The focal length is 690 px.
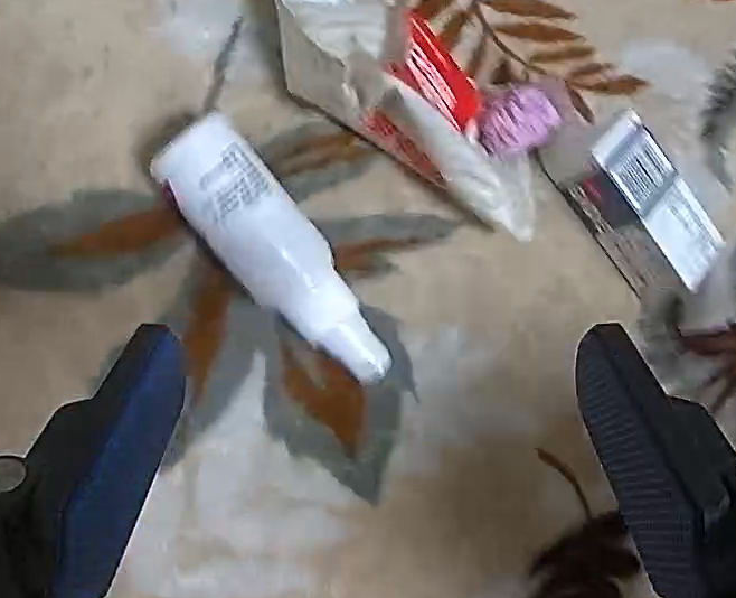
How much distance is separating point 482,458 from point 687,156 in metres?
0.194

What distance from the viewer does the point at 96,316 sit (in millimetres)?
199

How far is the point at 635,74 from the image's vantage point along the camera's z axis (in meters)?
0.322

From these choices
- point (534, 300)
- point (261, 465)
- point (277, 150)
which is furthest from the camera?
point (534, 300)

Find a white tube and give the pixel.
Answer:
[264,233]

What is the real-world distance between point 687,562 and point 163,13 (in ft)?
0.733

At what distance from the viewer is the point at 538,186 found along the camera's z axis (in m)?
0.283

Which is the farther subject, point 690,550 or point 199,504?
point 199,504

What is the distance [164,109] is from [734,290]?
286 mm

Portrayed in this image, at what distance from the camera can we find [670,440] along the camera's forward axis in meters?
0.086

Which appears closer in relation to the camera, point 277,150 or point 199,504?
point 199,504

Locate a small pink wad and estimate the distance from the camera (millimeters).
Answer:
(524, 118), 253 millimeters

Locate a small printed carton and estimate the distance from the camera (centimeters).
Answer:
(650, 199), 26.4 centimeters

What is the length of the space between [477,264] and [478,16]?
114mm

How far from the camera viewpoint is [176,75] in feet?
0.716

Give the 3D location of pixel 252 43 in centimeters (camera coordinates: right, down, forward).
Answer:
(-4.2, -8.9, 22.8)

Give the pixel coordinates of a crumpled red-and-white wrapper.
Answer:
(387, 93)

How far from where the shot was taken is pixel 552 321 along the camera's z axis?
273 millimetres

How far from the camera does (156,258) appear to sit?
0.211 metres

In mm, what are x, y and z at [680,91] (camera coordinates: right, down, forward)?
(172, -107, 335)

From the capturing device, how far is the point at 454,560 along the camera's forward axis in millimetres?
234
